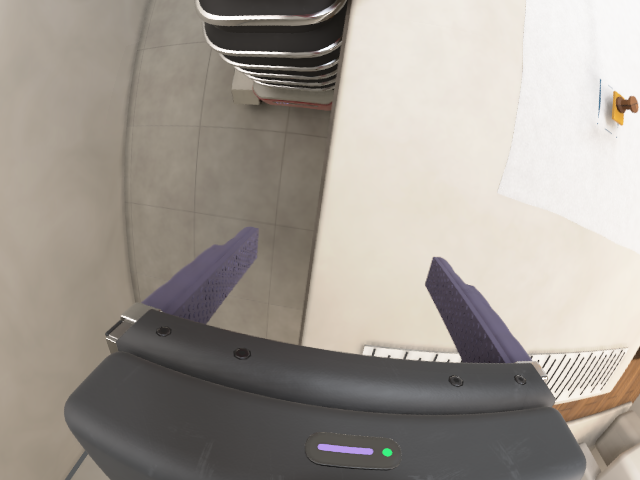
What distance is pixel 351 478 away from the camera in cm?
3.9

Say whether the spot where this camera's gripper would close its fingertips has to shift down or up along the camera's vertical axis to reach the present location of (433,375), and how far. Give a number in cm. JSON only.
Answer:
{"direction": "down", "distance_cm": 2.5}

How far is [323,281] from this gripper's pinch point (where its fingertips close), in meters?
0.285

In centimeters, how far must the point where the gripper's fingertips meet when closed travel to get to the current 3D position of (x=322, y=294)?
29.8

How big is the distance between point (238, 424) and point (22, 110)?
1.208 metres

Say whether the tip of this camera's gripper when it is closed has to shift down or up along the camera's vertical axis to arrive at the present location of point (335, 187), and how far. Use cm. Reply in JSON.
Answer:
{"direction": "up", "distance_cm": 9.3}

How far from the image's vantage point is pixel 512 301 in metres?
0.470

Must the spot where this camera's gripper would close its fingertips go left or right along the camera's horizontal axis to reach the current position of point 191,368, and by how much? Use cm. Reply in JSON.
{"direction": "left", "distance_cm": 4.9}

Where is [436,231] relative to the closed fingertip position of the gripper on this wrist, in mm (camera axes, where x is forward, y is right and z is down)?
(236, 172, -27)

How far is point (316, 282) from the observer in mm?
487

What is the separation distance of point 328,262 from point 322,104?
63.3 cm

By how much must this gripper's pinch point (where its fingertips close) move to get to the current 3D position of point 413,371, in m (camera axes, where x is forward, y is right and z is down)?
(-0.137, 0.008, 0.023)

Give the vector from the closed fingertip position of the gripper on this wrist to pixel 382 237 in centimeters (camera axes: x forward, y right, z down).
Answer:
(24.6, 8.2, -1.7)

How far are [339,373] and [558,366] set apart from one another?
0.802 metres

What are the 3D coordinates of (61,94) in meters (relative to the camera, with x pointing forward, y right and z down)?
(0.680, -0.994, -0.559)

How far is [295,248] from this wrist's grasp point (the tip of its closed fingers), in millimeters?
1066

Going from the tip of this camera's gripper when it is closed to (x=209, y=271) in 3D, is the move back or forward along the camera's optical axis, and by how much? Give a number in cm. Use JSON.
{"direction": "back", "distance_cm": 7.6}

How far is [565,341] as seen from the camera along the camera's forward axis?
1.617 feet

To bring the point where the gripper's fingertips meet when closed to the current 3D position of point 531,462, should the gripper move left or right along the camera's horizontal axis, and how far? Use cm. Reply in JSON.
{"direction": "right", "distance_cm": 2.9}

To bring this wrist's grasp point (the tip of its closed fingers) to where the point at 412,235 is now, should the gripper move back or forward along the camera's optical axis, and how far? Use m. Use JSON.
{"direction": "forward", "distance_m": 0.241}
